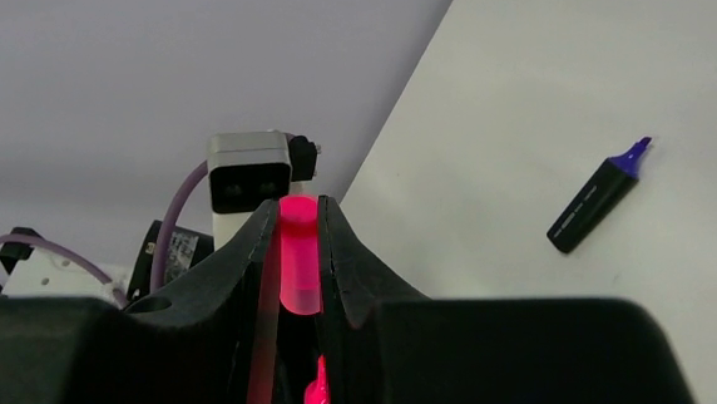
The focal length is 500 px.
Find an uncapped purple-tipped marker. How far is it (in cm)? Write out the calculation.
Pixel: (597, 197)
Endpoints: (554, 247), (650, 137)
Span in the image = sqrt((650 - 554)**2 + (247 - 137)**2) = 146 px
Actual span ~ 9.9 cm
Distance from the camera = focal length * actual span / span in the image = 500 * 9.9 / 146 = 33.9 cm
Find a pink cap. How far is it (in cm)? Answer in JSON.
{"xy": [301, 261], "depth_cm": 15.1}
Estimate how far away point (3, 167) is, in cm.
65.0
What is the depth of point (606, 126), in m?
0.377
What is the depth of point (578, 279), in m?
0.346
